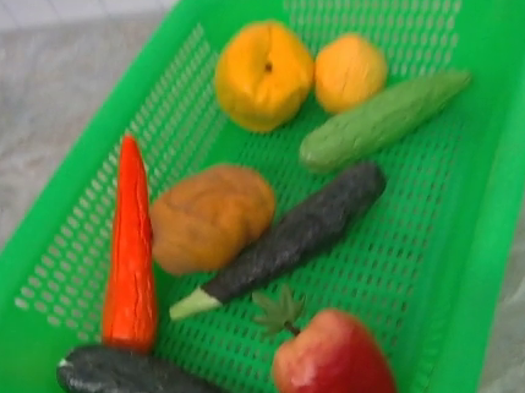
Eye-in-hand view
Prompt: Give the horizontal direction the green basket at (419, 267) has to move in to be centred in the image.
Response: Left.

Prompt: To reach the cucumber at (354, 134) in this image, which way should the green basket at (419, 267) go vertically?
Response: Up.

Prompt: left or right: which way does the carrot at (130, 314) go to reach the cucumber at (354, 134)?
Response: Right.

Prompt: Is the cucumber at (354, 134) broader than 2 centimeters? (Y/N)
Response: Y.

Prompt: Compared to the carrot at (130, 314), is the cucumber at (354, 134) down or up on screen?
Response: Up.

